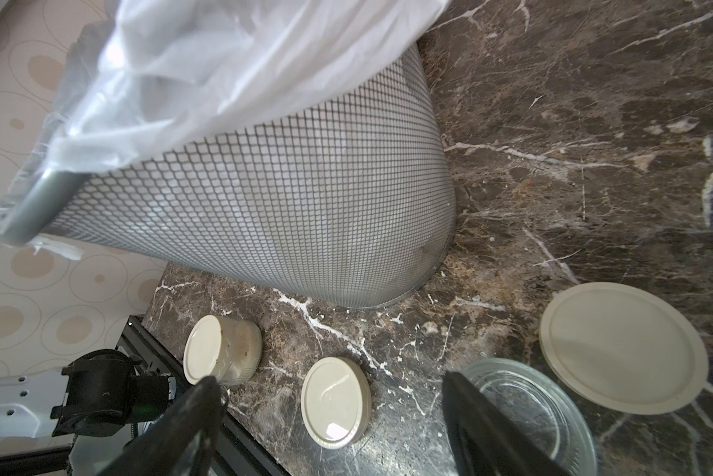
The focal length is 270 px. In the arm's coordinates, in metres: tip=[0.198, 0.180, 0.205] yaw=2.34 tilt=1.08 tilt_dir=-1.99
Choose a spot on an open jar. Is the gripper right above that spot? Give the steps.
Open jar: at (529, 395)
Going straight down, the gripper lands at: (458, 390)
Error right in the picture ≈ 0.052 m
Error up in the picture ≈ -0.003 m
Picture right, in the arm's axes = (cos(yaw), sin(yaw)) = (cos(2.34), sin(2.34)) = (-0.696, 0.718)
Picture up, in the arm's axes = (-sin(yaw), cos(yaw)) = (-0.718, -0.696)
Move = error right * picture right + error up * picture up = 0.052 * (-0.696, 0.718) + (-0.003) * (-0.718, -0.696) = (-0.034, 0.039) m
New position = tip + move = (0.198, 0.180) + (-0.034, 0.039) = (0.164, 0.219) m
Distance to move = sqrt((-0.034)^2 + 0.039^2) = 0.052 m
Lined up (within 0.02 m)? 0.052 >= 0.02, so no
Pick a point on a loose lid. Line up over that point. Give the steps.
Loose lid: at (622, 346)
Going straight down, the gripper lands at: (458, 390)
Error right in the picture ≈ 0.115 m
Error up in the picture ≈ 0.025 m
Picture right, in the arm's axes = (cos(yaw), sin(yaw)) = (cos(2.34), sin(2.34)) = (-0.696, 0.718)
Picture up, in the arm's axes = (-sin(yaw), cos(yaw)) = (-0.718, -0.696)
Move = error right * picture right + error up * picture up = 0.115 * (-0.696, 0.718) + 0.025 * (-0.718, -0.696) = (-0.098, 0.065) m
New position = tip + move = (0.198, 0.180) + (-0.098, 0.065) = (0.100, 0.245) m
Distance to move = sqrt((-0.098)^2 + 0.065^2) = 0.118 m
Lined up before the move (within 0.02 m)? 0.118 >= 0.02, so no
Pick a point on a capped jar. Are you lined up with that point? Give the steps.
Capped jar: at (222, 350)
Going straight down, the gripper lands at: (458, 390)
Error right in the picture ≈ -0.248 m
Error up in the picture ≈ 0.038 m
Picture right, in the arm's axes = (cos(yaw), sin(yaw)) = (cos(2.34), sin(2.34)) = (-0.696, 0.718)
Picture up, in the arm's axes = (-sin(yaw), cos(yaw)) = (-0.718, -0.696)
Move = error right * picture right + error up * picture up = -0.248 * (-0.696, 0.718) + 0.038 * (-0.718, -0.696) = (0.145, -0.205) m
New position = tip + move = (0.198, 0.180) + (0.145, -0.205) = (0.343, -0.025) m
Distance to move = sqrt(0.145^2 + (-0.205)^2) = 0.251 m
Lined up (within 0.02 m)? 0.251 >= 0.02, so no
